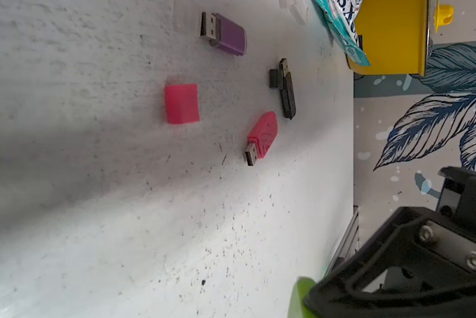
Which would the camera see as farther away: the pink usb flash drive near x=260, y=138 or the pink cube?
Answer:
the pink usb flash drive
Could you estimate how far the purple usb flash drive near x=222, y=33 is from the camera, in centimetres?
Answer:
~21.3 cm
